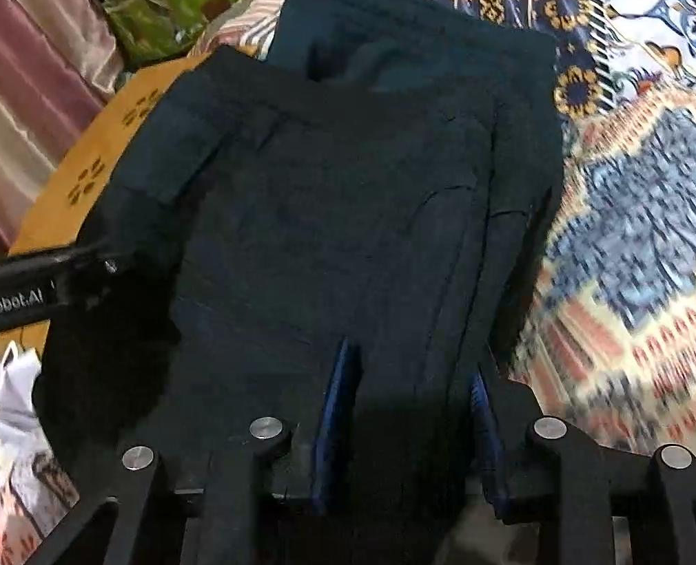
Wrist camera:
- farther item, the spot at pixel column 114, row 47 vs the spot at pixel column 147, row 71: The spot at pixel column 114, row 47.
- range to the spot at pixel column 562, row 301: 140 millimeters.
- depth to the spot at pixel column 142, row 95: 556 millimeters.
